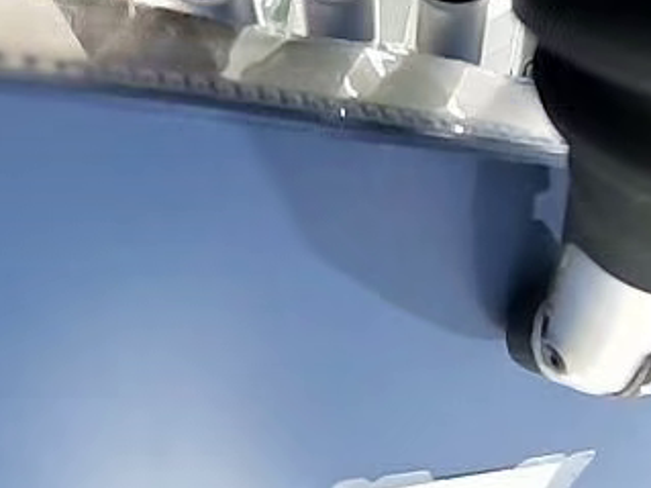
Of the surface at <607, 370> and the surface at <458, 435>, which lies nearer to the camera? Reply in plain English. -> Of the surface at <607, 370> and the surface at <458, 435>, the one in front from the camera's view is the surface at <607, 370>.
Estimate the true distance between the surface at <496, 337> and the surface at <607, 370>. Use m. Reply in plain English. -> Measured in 3D, the distance from the surface at <496, 337> to the surface at <607, 370> is 0.03 metres.
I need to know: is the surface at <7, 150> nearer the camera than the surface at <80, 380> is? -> Yes.
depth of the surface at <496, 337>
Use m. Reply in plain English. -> The distance between the lens and the surface at <496, 337> is 0.13 metres.
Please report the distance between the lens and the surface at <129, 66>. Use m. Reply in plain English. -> The camera is separated from the surface at <129, 66> by 0.08 metres.
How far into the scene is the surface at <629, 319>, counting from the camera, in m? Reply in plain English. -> The surface at <629, 319> lies at roughly 0.10 metres from the camera.
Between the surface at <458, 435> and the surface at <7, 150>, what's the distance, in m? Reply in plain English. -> A straight line from the surface at <458, 435> to the surface at <7, 150> would be 0.11 metres long.
